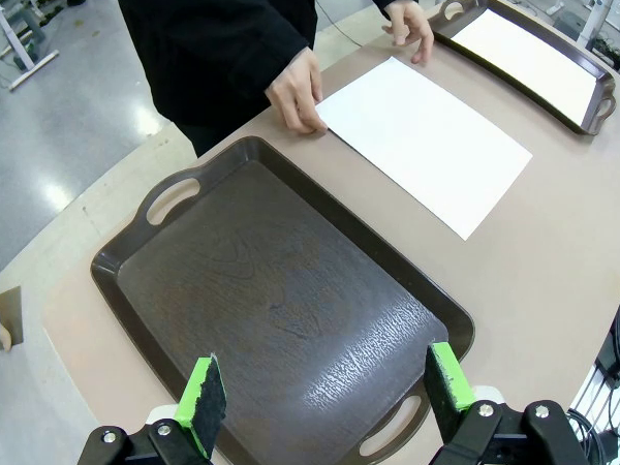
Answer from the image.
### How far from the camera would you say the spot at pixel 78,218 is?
1526 millimeters.

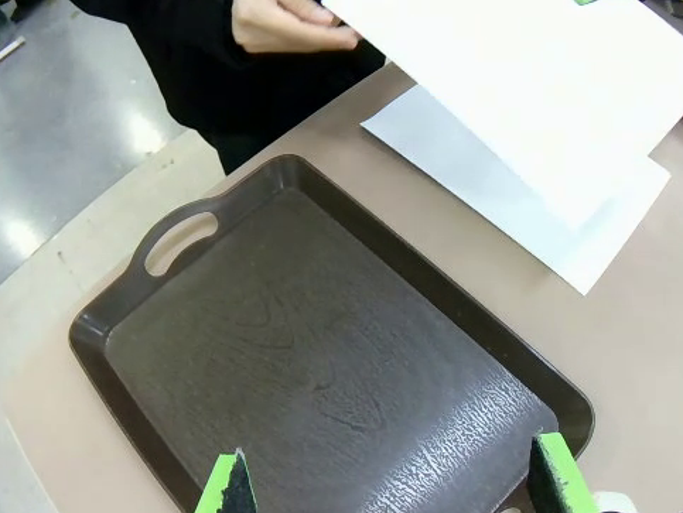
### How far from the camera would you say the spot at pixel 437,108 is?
541 millimeters.

